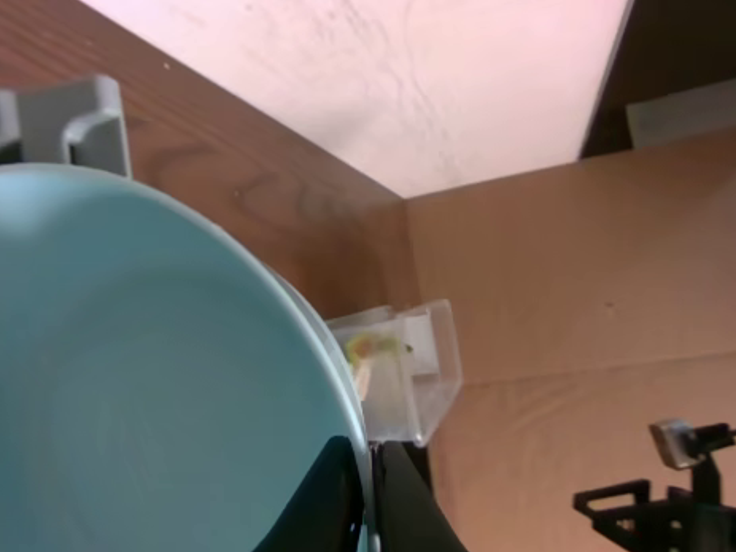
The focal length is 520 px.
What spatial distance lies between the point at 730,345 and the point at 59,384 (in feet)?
3.621

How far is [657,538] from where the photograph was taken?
417mm

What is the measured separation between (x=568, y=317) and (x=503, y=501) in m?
0.402

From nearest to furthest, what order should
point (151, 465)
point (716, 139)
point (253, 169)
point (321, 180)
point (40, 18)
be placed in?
point (151, 465) → point (40, 18) → point (253, 169) → point (321, 180) → point (716, 139)

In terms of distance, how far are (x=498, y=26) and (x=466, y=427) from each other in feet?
2.745

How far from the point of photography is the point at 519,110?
664mm

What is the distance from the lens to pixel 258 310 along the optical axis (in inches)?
5.04

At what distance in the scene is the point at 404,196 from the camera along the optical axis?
1.104 m

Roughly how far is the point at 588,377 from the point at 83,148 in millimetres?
1016

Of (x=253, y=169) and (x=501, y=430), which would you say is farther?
(x=501, y=430)

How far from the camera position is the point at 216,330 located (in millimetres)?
131

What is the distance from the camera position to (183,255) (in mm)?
129

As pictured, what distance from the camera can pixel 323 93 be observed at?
1.717 ft

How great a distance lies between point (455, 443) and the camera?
108.9 cm

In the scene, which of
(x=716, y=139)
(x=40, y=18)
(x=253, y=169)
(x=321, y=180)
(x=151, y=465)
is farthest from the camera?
(x=716, y=139)

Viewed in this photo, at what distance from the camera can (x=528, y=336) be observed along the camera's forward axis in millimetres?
1052

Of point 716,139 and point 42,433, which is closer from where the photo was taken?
point 42,433

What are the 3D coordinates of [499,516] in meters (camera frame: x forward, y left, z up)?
(1.056, -0.272, -0.495)

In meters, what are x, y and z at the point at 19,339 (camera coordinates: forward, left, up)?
(0.134, 0.092, -0.017)

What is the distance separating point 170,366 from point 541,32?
465mm

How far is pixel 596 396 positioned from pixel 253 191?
82.5 cm

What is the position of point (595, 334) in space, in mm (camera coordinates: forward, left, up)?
(1013, -447, -116)
